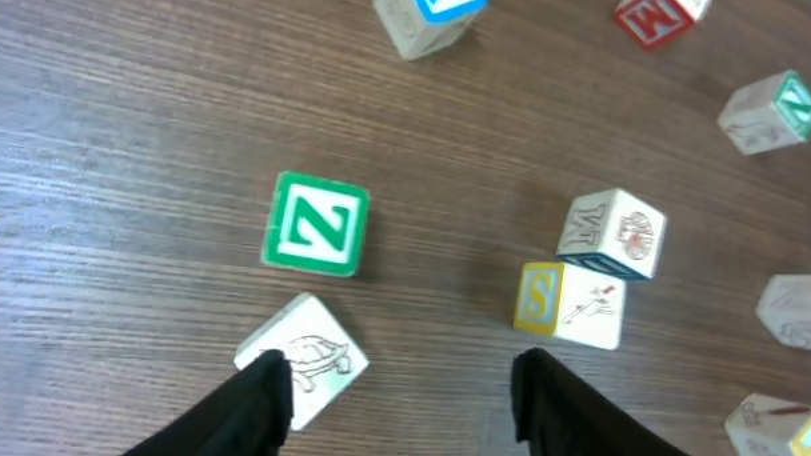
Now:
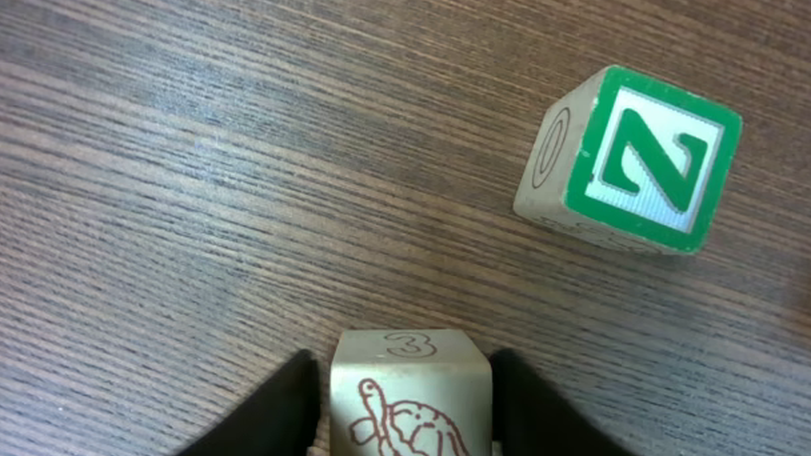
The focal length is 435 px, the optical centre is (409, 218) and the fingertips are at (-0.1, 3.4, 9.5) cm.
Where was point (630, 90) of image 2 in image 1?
[298, 184]
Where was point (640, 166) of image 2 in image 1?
[311, 228]
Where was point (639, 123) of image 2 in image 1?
[307, 203]
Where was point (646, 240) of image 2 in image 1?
[321, 272]
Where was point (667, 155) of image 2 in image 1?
[325, 220]
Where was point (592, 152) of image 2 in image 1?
[279, 225]
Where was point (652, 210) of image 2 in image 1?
[322, 253]
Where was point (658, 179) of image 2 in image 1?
[323, 234]
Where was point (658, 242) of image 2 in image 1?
[328, 271]
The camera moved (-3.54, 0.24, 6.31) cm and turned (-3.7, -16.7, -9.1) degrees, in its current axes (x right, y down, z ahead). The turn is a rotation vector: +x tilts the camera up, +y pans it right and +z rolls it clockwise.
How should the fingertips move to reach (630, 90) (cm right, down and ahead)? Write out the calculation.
Same point in image 1: (298, 184)
Lens distortion: small
With the camera's turn undone = (298, 184) rotated by (3.7, 16.7, 9.1) degrees = (435, 150)
Shift in x = 435 - 630 = -195 px
Pixels from centre = 435 - 409 = 26 px
Depth = (focal length * move right - pixels from centre * move ahead) / shift = (435 * (-3.54) - 26 * 6.31) / (-195) = (-1539.9 - 164.06) / (-195) = -1703.96 / (-195) = 8.7 cm
Right of the camera = (x - centre x) * depth / focal length = (630 - 409) * 8.7 / 435 = 4.4 cm
Down from the camera = (y - centre y) * depth / focal length = (90 - 218) * 8.7 / 435 = -2.6 cm
From the fingertips = (right, down, depth) - fingertips = (4.4, -2.6, 8.7) - (-0.1, 3.4, 9.5) = (4.5, -6.0, -0.8) cm
Is that point where the fingertips would close? no
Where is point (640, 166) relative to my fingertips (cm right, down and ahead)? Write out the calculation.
Same point in image 1: (311, 228)
Lens distortion: small
With the camera's turn undone = (311, 228) rotated by (3.7, 16.7, 9.1) degrees = (441, 195)
Shift in x = 441 - 640 = -199 px
Pixels from centre = 441 - 409 = 32 px
Depth = (focal length * move right - pixels from centre * move ahead) / shift = (435 * (-3.54) - 32 * 6.31) / (-199) = (-1539.9 - 201.92) / (-199) = -1741.82 / (-199) = 8.8 cm
Right of the camera = (x - centre x) * depth / focal length = (640 - 409) * 8.8 / 435 = 4.7 cm
Down from the camera = (y - centre y) * depth / focal length = (166 - 218) * 8.8 / 435 = -1.1 cm
From the fingertips = (right, down, depth) - fingertips = (4.7, -1.1, 8.8) - (-0.1, 3.4, 9.5) = (4.8, -4.5, -0.7) cm
Is that point where the fingertips would close? no
